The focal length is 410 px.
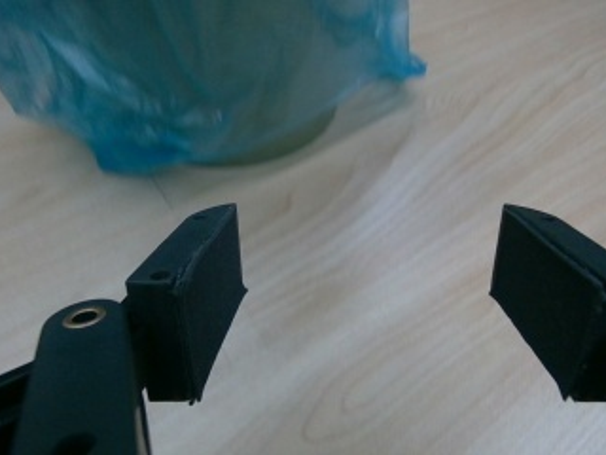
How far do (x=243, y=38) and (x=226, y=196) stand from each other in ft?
0.323

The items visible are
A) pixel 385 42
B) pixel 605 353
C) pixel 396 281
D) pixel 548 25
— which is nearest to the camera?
pixel 605 353

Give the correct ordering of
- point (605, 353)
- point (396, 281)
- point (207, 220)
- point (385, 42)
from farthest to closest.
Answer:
point (385, 42)
point (396, 281)
point (207, 220)
point (605, 353)

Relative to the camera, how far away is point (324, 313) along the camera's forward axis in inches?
8.68

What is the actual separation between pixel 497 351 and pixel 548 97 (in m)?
0.251

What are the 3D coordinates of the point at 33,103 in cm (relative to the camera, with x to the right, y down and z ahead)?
(-15.6, -7.2, 25.1)

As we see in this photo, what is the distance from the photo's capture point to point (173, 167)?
29.0 centimetres

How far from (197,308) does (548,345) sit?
7.0 centimetres

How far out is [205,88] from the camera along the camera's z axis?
23.0 cm

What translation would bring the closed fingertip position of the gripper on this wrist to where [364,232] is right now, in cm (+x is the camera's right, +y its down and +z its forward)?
(1.9, -0.5, 14.1)

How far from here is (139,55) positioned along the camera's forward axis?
211 millimetres

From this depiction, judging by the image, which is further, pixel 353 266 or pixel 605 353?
pixel 353 266

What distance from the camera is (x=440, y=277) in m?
0.232

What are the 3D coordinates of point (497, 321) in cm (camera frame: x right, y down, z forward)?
(10.6, 5.1, 21.5)

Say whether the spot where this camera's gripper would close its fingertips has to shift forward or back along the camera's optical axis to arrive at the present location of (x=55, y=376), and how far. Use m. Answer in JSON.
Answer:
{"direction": "back", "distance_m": 0.053}

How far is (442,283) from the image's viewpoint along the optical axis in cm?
23.0

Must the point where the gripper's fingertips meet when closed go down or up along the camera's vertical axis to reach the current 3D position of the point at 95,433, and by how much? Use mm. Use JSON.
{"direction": "down", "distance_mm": 16}

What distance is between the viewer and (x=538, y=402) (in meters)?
0.189

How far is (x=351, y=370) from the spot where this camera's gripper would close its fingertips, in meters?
0.109

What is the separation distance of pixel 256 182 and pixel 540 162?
0.208m

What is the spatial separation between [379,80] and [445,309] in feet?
0.726

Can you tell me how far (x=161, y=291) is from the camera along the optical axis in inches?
2.86

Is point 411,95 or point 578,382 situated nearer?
point 578,382

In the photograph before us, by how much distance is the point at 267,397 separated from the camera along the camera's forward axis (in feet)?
0.641

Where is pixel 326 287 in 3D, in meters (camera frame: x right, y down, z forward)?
(0.014, 0.033, 0.231)

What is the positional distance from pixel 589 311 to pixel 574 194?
25.0 cm
